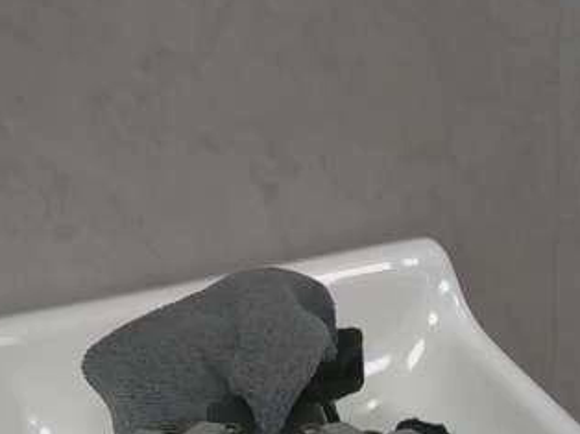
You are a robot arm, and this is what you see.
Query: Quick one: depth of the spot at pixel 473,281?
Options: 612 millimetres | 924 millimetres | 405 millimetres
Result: 405 millimetres
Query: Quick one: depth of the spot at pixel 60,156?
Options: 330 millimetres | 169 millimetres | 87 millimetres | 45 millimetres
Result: 330 millimetres
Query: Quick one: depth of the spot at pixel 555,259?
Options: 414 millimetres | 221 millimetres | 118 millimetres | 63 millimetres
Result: 414 millimetres
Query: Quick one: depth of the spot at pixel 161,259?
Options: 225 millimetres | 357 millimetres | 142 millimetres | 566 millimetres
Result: 357 millimetres
